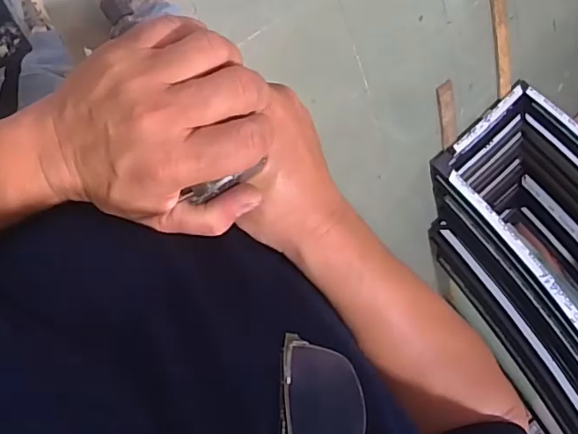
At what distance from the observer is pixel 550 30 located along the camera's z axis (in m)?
2.29

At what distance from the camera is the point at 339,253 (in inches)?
13.62

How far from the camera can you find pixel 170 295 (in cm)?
26.6

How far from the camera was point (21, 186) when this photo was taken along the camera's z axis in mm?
276

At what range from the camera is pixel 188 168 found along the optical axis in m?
0.26

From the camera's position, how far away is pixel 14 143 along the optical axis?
275 mm
